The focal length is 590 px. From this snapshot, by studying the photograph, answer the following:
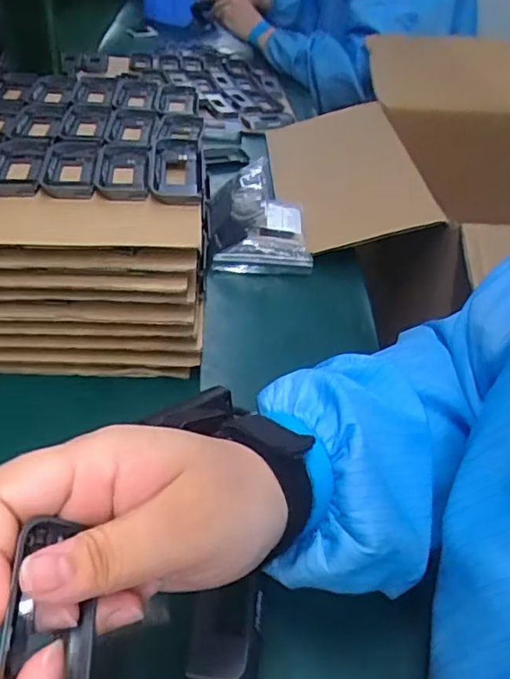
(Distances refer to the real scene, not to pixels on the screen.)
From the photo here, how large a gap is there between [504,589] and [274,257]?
363 millimetres

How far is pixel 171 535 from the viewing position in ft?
0.67

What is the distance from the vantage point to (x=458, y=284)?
1.889 feet

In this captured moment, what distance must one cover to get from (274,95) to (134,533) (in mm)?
800

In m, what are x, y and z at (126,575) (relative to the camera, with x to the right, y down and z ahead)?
(-0.043, 0.079, 0.198)

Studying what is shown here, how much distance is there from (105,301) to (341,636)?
0.815 feet

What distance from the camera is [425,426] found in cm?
31.4

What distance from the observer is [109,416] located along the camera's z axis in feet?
1.39

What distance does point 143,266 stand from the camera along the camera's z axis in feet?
1.26

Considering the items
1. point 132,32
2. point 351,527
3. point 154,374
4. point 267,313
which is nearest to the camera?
point 351,527

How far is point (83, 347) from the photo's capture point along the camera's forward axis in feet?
1.37

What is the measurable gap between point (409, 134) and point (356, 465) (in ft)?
2.23

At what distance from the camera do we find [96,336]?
414 mm

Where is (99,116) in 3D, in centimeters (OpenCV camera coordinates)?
(-13.7, -19.6, 51.6)

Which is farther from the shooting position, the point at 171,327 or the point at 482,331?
the point at 171,327

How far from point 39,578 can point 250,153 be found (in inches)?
25.61

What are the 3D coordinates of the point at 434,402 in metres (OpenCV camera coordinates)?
(0.103, 0.036, 0.336)

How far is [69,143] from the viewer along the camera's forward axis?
46.9 centimetres

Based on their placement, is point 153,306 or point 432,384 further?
point 153,306

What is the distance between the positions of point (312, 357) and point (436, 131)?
1.710 feet

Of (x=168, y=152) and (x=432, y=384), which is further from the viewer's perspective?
(x=168, y=152)

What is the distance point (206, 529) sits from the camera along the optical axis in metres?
0.21

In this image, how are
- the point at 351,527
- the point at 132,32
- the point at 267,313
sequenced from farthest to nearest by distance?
the point at 132,32 → the point at 267,313 → the point at 351,527
